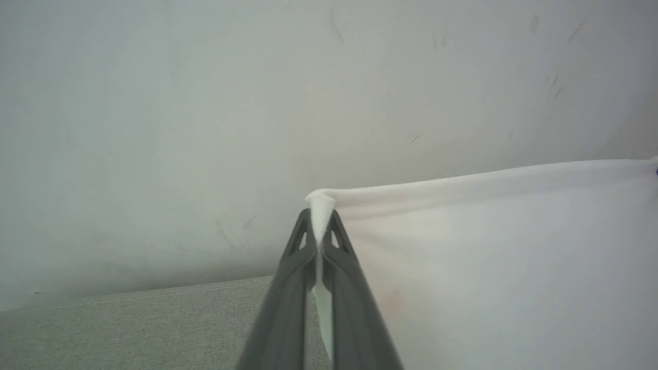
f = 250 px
Between pixel <183, 145> and pixel <466, 134>, the object deeper in the scene is pixel <466, 134>.
distance from pixel <363, 99> to pixel <237, 142> is roughly 14 cm
From the viewpoint of this photo, pixel <237, 142> is 26 cm away.
From the lens, pixel <154, 83> is about 22 cm away.
The camera is separated from pixel <523, 51> by 24 cm.
In camera coordinates, pixel <363, 99> has a depth of 25 cm.
From the viewpoint of this photo, pixel <175, 235> is 34 cm away.
